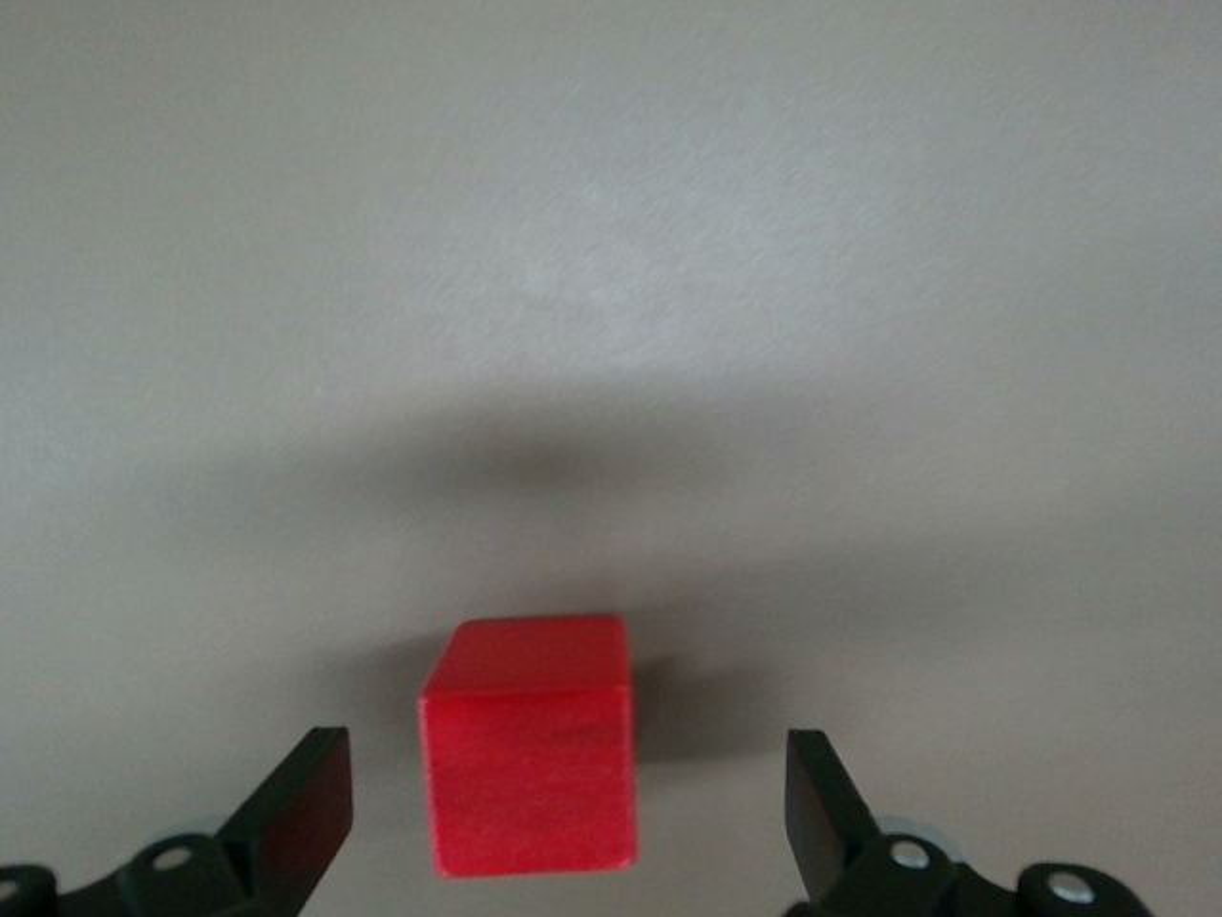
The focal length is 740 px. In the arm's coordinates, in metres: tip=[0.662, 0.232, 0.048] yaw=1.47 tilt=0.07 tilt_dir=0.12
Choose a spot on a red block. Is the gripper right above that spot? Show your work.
Red block: pixel (529, 746)
Going straight down, the gripper lands at: (573, 717)
Error right in the picture ≈ -0.010 m
Error up in the picture ≈ -0.007 m
Picture right, in the arm's axes = (cos(yaw), sin(yaw)) = (cos(1.47), sin(1.47)) = (0.101, 0.995)
Picture up, in the arm's axes = (-sin(yaw), cos(yaw)) = (-0.995, 0.101)
Move = error right × picture right + error up × picture up = -0.010 × (0.101, 0.995) + (-0.007) × (-0.995, 0.101) = (0.006, -0.011) m
Goal = tip + move = (0.662, 0.232) + (0.006, -0.011) = (0.668, 0.221) m
Length of the move = √(0.006² + (-0.011)²) = 0.013 m
Lined up (within 0.02 m)? 0.013 < 0.02, so yes
